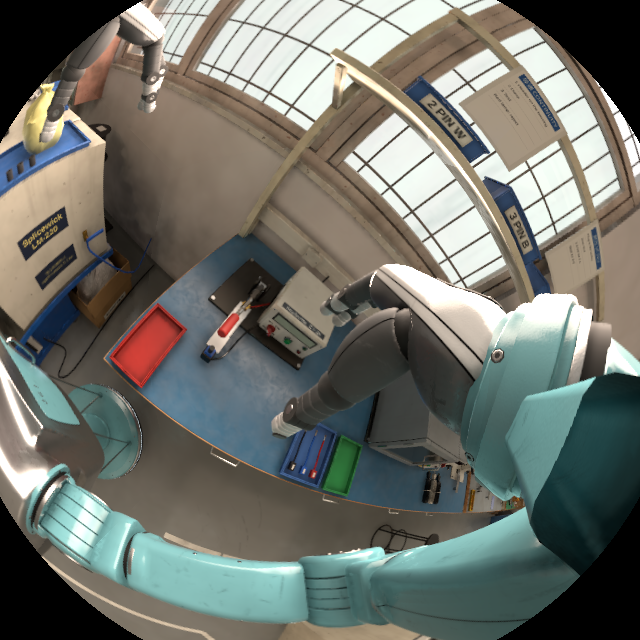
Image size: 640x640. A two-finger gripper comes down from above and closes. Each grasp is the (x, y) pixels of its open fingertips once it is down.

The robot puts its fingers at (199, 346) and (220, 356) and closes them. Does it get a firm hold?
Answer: Yes

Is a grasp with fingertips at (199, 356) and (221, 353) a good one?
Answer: Yes

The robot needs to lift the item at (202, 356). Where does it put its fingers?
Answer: [[200, 345], [217, 359]]

